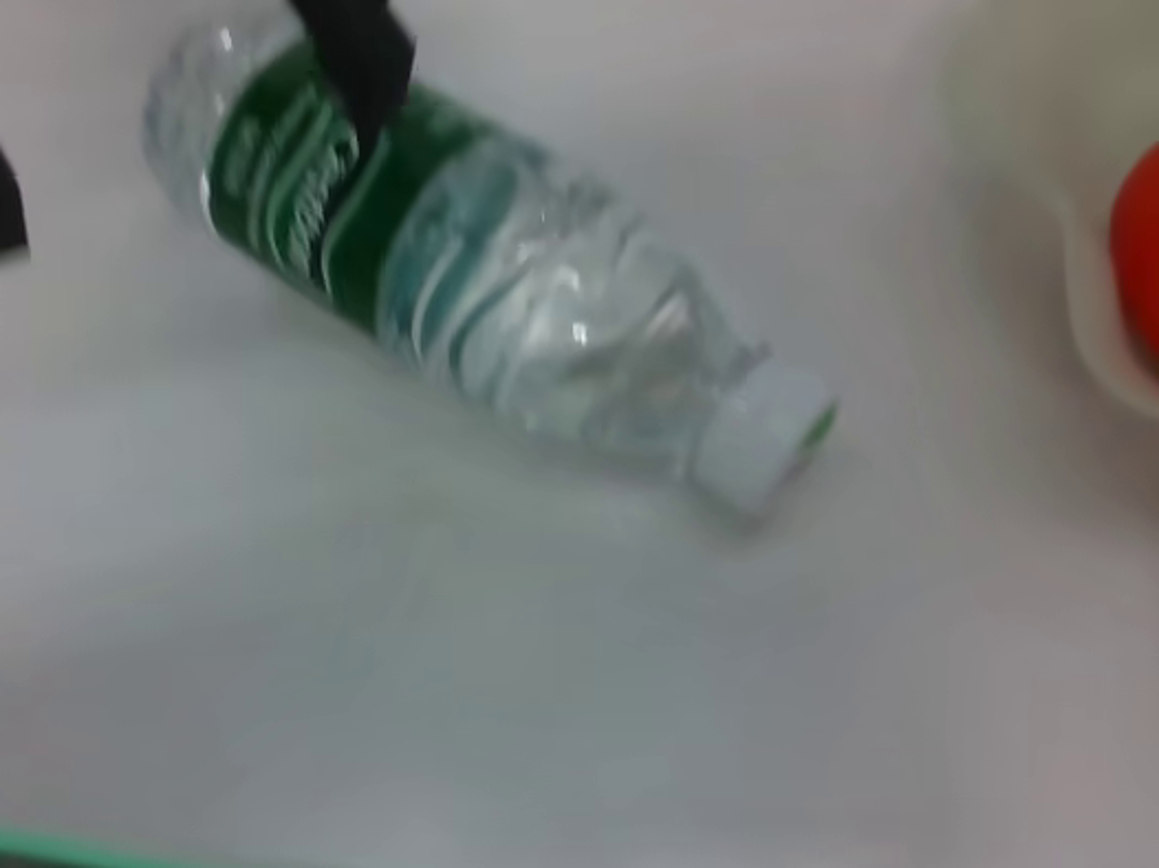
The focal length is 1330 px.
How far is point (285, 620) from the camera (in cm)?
31.4
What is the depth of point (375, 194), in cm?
29.3
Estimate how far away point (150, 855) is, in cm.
29.1
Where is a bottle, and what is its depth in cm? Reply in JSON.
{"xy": [490, 263], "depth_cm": 28.5}
